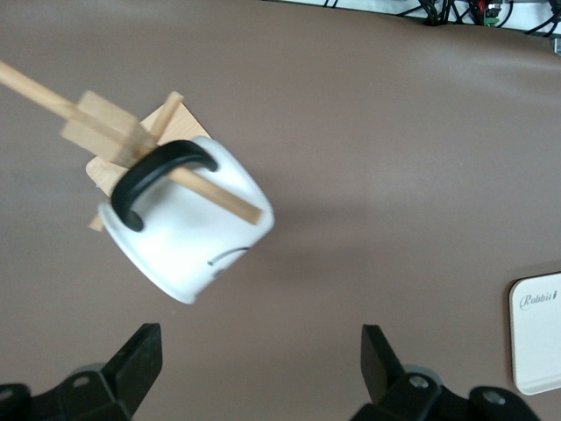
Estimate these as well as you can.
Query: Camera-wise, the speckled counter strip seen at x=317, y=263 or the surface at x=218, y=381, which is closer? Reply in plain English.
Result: I can't answer that: there isn't a speckled counter strip in the photo.
Query: dist the surface at x=453, y=147 to the surface at x=483, y=45 (centimetres)? Reply in plain English.
Result: The real-world distance between the surface at x=453, y=147 and the surface at x=483, y=45 is approximately 19.2 cm.
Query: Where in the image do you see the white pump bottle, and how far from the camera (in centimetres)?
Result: There isn't a white pump bottle in this view.
Query: Measure the surface at x=138, y=142 to the surface at x=102, y=142, straight line. In centimetres, please. Reply in plain English.
Result: The distance of the surface at x=138, y=142 from the surface at x=102, y=142 is about 2.4 cm.
Query: Can the camera see the cup right now?
Result: Yes
